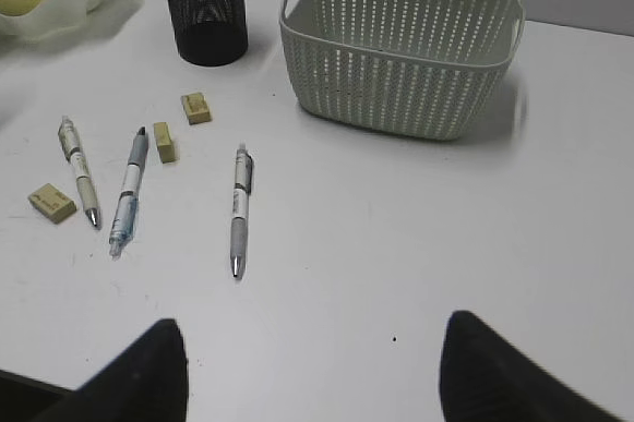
> How far should the hand move laterally to line up with the basket at column 413, row 68? [inches] A rough figure will do. Answer in a sentence.
The TCP must translate sideways to align with the basket at column 413, row 68, by 3 in to the right.
> Should the TCP slide left or right to align with the small olive-tan eraser at column 49, row 201? Answer in a sentence.
Measured against the claw, the small olive-tan eraser at column 49, row 201 lies left.
> Give the horizontal offset in the image from the fingertips to the pen at column 124, row 220. [inches] A rough figure will do. Answer in a sentence.
Taken left-right from the claw, the pen at column 124, row 220 is located 6 in to the left.
> Given the gripper's current pointing direction, how far ahead of the fingertips is the pen at column 124, row 220? [inches] A rough figure will do. Answer in a sentence.
The remaining forward travel before the fingers are even with the pen at column 124, row 220 is 12 in.
